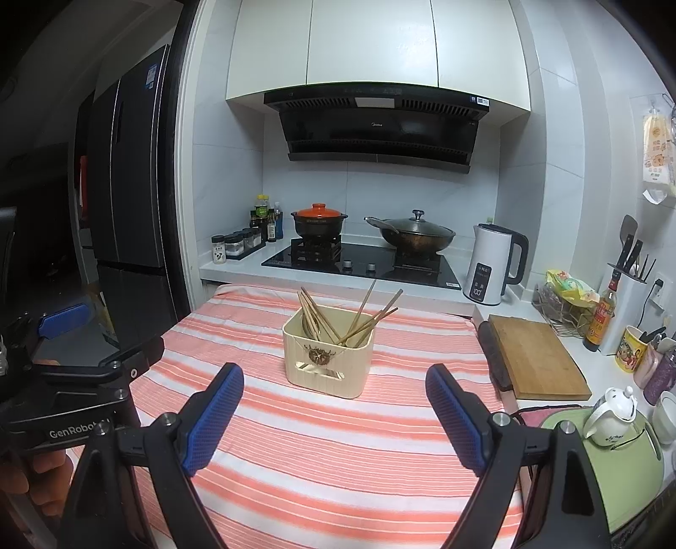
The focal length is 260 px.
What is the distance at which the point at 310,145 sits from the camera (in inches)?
43.65

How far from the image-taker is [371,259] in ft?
3.562

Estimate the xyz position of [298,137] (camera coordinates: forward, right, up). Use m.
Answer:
(1.062, -0.167, 0.730)

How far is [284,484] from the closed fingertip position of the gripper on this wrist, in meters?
0.309

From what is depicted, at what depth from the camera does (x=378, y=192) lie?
1.233 metres

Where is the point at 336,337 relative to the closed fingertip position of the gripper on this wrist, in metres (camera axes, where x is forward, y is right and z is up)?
(0.425, 0.005, -0.062)

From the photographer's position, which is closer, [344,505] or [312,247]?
[344,505]

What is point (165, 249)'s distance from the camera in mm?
881

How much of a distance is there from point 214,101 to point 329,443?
122.2 centimetres

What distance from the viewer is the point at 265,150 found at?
4.161ft

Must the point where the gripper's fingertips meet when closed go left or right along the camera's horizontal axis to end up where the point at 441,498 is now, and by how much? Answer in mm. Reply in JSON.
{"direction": "right", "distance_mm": 159}

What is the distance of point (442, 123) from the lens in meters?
0.852

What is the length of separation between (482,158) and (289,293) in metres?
1.131

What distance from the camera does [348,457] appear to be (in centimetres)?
35.3

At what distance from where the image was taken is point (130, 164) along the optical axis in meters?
0.796

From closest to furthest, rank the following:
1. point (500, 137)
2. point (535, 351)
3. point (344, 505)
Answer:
1. point (344, 505)
2. point (535, 351)
3. point (500, 137)

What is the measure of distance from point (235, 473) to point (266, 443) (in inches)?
3.09

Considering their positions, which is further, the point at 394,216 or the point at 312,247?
the point at 394,216

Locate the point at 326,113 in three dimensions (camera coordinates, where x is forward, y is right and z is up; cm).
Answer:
(94.4, -2.9, 78.3)

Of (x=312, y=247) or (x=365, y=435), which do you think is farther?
(x=312, y=247)

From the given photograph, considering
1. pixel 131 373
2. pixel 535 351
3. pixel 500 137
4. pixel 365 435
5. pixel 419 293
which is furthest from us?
pixel 500 137

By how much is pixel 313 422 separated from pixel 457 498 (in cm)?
28.2

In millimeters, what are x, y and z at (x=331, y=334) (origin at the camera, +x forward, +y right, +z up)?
(553, -4, -91)

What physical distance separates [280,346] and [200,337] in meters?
0.228

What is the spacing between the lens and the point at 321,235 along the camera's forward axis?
1068 millimetres

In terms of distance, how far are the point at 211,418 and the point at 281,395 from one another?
0.423 metres

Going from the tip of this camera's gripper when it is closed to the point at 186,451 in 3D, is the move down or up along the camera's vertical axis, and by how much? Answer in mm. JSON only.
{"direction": "down", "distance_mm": 17}
